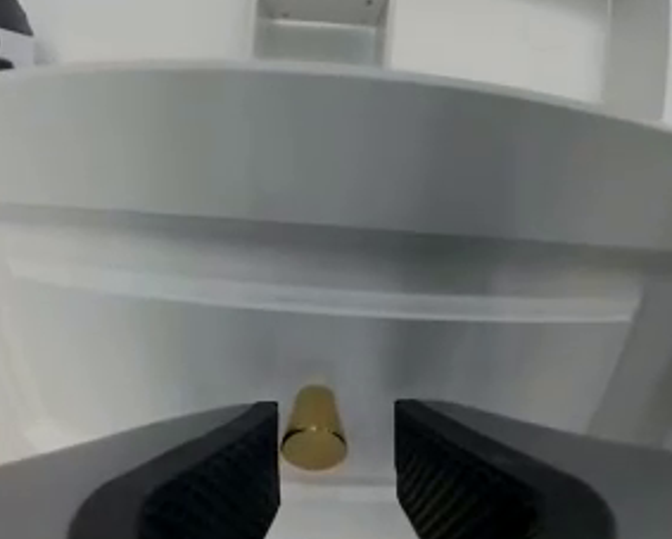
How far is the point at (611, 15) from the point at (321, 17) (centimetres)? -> approx 83.9 centimetres
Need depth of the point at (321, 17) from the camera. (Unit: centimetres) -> Estimated at 72.0 centimetres.
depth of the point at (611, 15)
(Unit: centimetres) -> I'd estimate 72.0 centimetres.
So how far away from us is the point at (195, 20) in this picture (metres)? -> Its depth is about 0.745 metres.
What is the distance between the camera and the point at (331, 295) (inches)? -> That's 4.5 inches.
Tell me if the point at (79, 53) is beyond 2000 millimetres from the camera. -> No.
